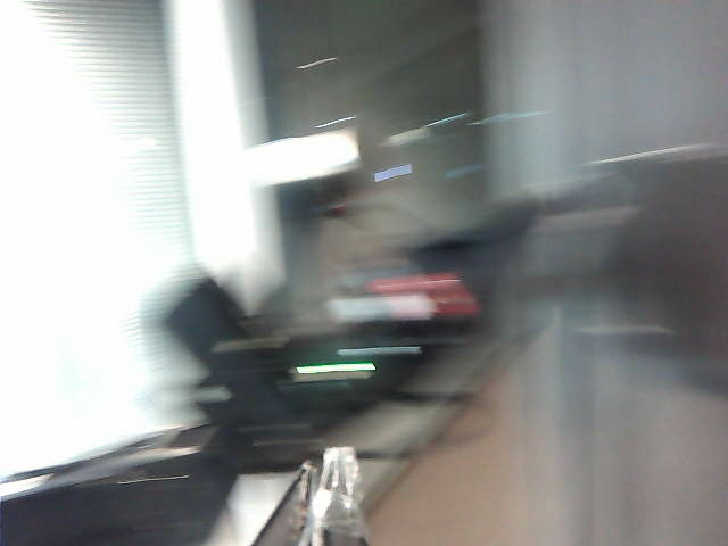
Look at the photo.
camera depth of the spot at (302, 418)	26 centimetres
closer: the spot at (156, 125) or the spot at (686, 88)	the spot at (686, 88)
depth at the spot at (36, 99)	139 centimetres
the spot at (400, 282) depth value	24 centimetres
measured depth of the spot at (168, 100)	154 centimetres
